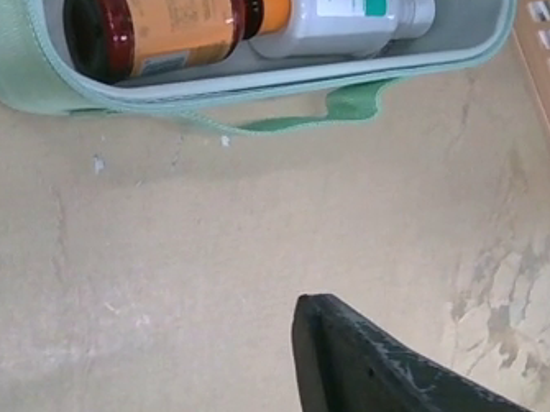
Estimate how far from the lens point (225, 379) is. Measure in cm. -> 37.6
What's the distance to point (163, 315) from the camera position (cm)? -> 34.8
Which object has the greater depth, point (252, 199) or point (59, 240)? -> point (252, 199)
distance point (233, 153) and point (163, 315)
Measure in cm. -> 9.1
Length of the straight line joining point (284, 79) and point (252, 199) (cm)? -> 10.8
